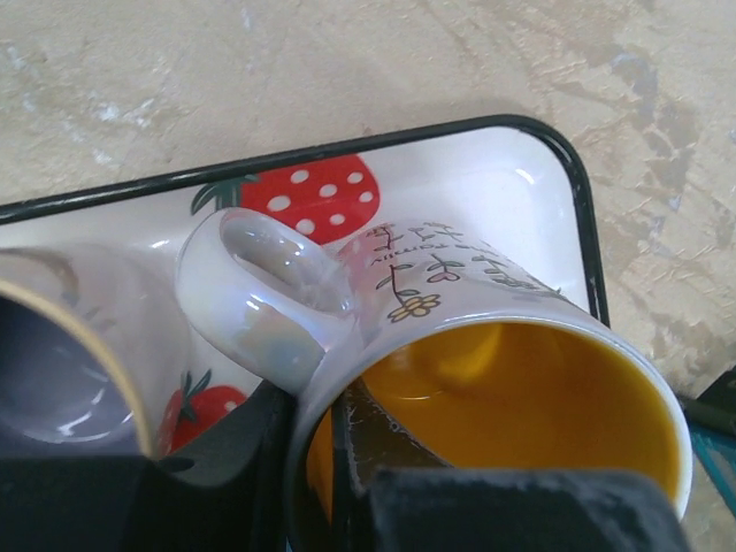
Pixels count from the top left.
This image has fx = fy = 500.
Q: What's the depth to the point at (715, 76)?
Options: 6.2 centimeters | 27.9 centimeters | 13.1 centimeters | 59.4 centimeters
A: 27.9 centimeters
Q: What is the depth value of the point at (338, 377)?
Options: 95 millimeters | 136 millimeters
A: 95 millimeters
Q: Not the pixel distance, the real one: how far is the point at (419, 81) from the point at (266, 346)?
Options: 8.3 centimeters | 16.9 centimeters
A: 16.9 centimeters
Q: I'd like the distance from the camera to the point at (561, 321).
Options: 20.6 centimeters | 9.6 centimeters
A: 9.6 centimeters
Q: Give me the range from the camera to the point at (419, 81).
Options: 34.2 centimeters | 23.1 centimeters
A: 23.1 centimeters
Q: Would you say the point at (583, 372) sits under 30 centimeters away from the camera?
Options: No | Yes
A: Yes
